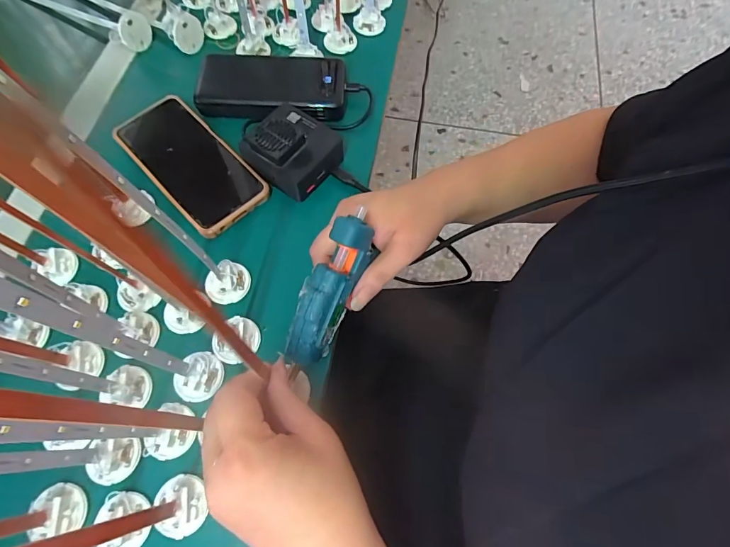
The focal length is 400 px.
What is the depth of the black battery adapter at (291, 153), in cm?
38.6
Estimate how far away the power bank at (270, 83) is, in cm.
43.1
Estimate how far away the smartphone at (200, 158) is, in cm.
39.4
